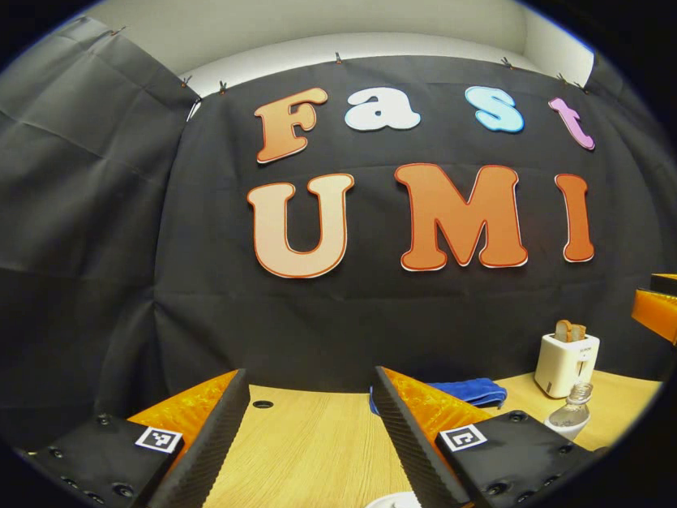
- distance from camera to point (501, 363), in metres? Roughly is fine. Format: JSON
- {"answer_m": 0.56}
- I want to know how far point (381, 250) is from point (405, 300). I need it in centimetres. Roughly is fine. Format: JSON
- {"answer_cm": 16}
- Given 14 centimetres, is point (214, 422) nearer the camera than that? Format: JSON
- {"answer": true}
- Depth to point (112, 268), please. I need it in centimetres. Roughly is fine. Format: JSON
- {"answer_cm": 47}
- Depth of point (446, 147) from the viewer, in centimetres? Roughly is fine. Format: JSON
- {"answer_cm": 65}
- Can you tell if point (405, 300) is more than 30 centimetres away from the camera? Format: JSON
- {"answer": true}
